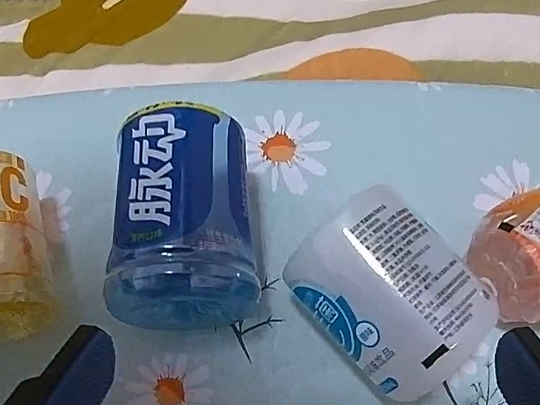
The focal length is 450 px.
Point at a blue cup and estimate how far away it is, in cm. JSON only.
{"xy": [182, 228], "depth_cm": 16.4}
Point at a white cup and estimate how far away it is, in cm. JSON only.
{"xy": [391, 290], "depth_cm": 16.0}
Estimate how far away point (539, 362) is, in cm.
9.0
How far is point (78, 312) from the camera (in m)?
0.205
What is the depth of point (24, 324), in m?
0.184
